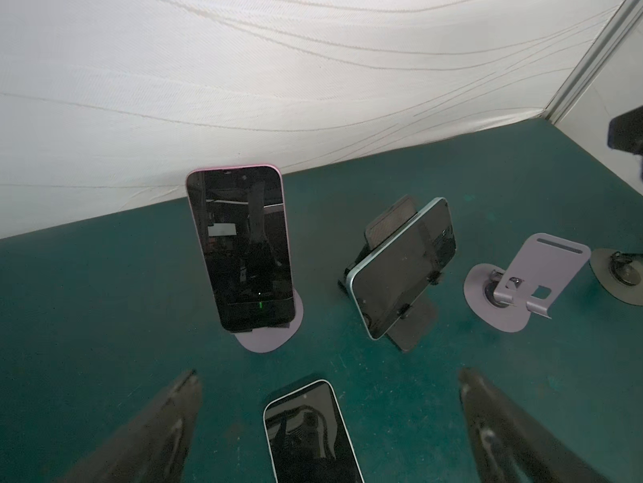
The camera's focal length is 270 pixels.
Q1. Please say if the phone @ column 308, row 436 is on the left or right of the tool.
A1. left

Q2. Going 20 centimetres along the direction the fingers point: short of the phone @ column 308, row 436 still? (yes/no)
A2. no

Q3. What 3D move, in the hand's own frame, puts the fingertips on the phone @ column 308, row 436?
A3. left by 1.8 centimetres; down by 18.9 centimetres; forward by 8.7 centimetres

